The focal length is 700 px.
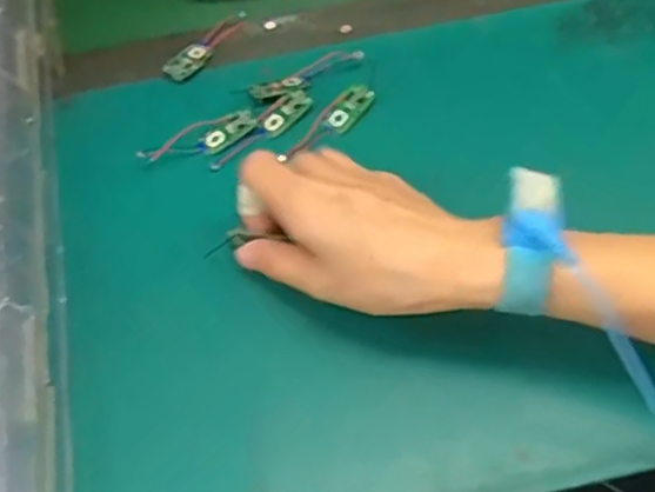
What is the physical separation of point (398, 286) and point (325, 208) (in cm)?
4.8

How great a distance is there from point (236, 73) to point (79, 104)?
10.2 centimetres

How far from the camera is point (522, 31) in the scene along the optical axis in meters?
0.457

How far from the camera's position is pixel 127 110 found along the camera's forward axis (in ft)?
1.453

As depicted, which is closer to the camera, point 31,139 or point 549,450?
point 549,450

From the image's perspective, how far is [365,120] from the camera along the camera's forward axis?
0.434 m

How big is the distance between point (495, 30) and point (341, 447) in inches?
11.24

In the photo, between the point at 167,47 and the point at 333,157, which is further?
the point at 167,47

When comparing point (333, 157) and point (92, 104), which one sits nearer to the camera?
point (333, 157)

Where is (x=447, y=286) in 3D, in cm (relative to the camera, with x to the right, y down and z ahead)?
(5.1, 1.7, 29.7)

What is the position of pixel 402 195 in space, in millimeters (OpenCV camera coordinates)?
(36, -24, 332)

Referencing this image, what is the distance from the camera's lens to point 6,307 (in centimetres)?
31.7

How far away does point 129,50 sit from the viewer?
487 mm

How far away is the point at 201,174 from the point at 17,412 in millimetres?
174

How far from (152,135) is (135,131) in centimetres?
1.1

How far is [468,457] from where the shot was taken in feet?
1.081

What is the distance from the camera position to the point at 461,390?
352 mm

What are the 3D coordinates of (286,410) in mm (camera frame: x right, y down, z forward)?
(-20, 81, 347)

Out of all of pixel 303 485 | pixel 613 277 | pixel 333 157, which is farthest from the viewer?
pixel 333 157

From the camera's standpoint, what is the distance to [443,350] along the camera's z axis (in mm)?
365

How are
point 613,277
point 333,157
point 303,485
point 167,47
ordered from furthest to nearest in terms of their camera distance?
point 167,47 → point 333,157 → point 303,485 → point 613,277

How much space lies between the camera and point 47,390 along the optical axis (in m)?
0.320

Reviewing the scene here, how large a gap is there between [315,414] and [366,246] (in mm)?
94
